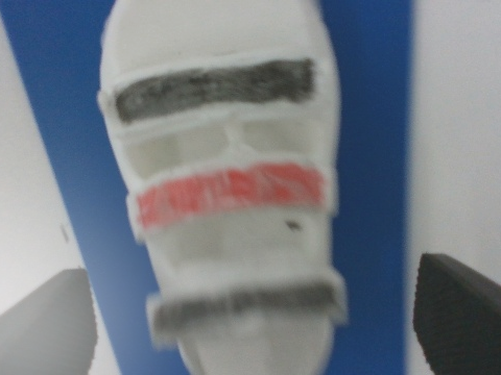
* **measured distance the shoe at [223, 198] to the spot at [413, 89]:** 3 in.
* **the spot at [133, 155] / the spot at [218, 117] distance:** 1 in.
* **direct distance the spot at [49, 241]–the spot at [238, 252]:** 3 in.
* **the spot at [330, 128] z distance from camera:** 5 in.
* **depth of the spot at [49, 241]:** 6 in.
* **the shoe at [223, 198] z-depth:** 4 in.
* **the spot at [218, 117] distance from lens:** 4 in.
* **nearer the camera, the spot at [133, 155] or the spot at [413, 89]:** The spot at [133, 155].
